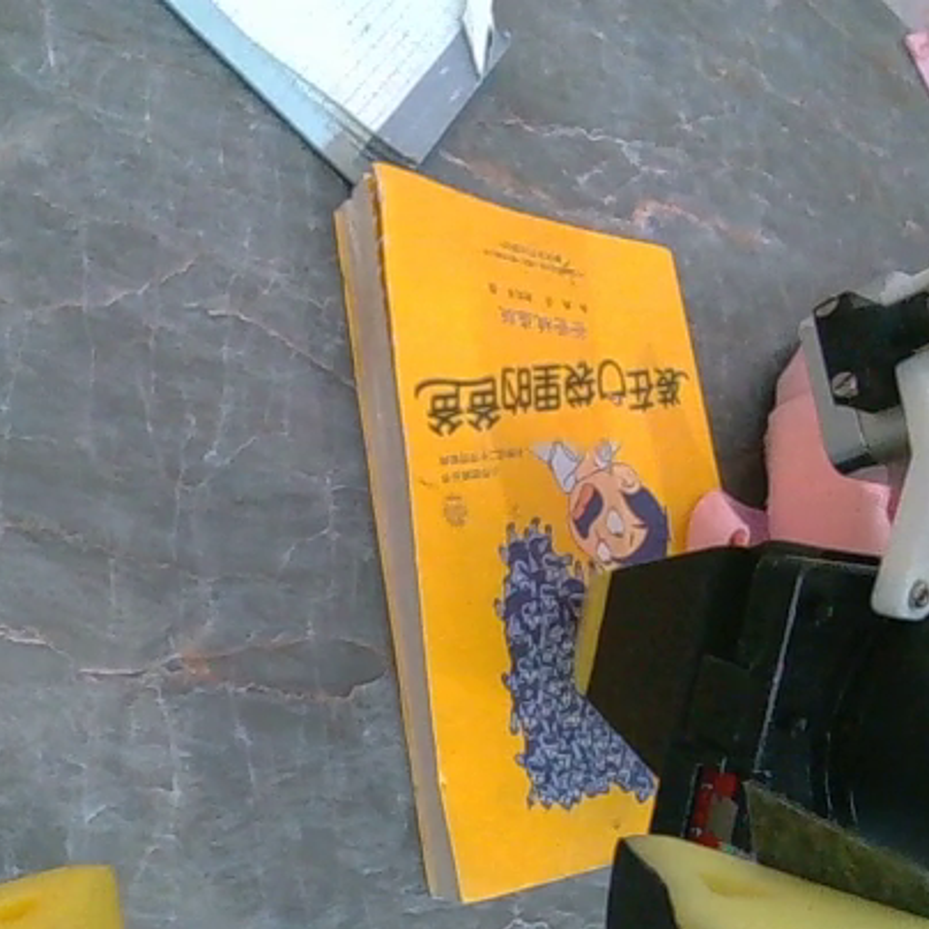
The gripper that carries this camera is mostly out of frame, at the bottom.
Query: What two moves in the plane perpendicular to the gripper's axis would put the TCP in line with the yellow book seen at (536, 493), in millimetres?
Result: It's 53 mm to the right and 33 mm down.
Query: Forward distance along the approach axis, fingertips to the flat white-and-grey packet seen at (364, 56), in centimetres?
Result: Approx. 25.4 cm.
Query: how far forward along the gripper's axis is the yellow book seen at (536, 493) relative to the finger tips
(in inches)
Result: The yellow book seen at (536, 493): 7.5 in.
